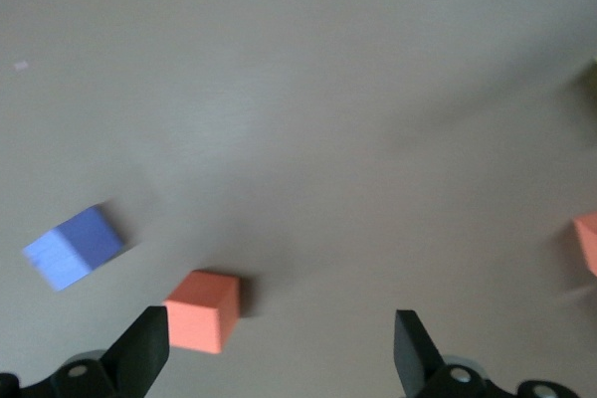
To reach the blue block at <83, 243>, the hand has to go left.
The orange block at <202, 307> sits 0.261 meters from the gripper's fingertips.
Ignoring sideways offset, the blue block at <83, 243> is ahead of the fingertips along the approach axis by 0.259 meters.
